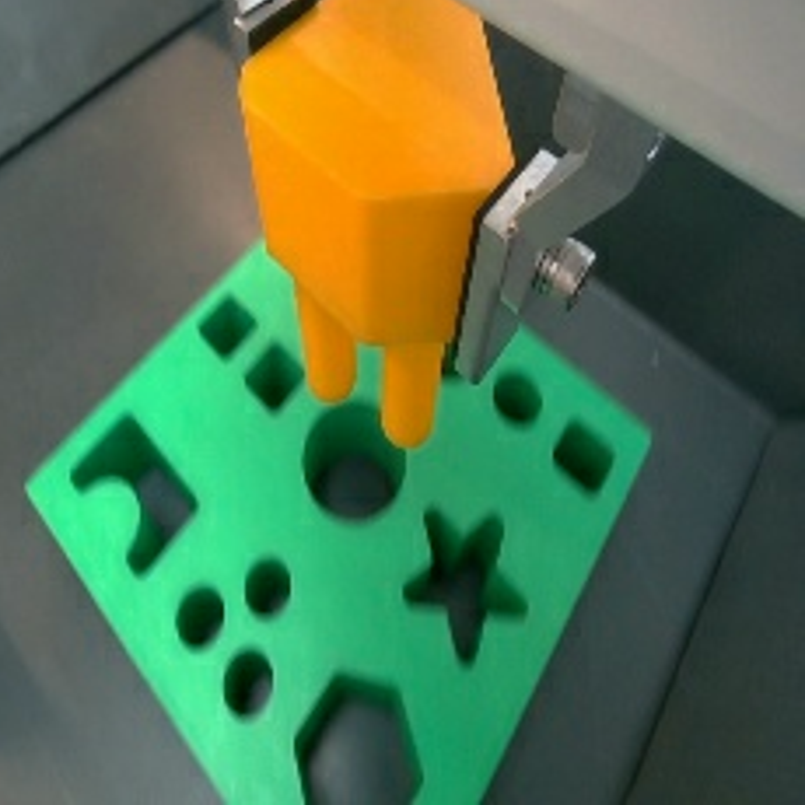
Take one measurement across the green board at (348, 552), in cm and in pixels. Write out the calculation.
True size ≈ 24.2 cm
Edges: (83, 427), (552, 649)
Size in the image = √((552 − 83)² + (649 − 427)²) = 519 px
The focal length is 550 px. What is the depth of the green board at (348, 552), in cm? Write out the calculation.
Depth = focal length × true size / size in the image = 550 × 24.2 / 519 = 25.6 cm
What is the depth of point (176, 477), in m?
0.285
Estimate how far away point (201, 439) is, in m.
0.281
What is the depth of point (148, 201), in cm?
42.2
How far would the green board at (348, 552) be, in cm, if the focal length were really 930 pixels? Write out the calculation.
Depth = focal length × true size / size in the image = 930 × 24.2 / 519 = 43.4 cm
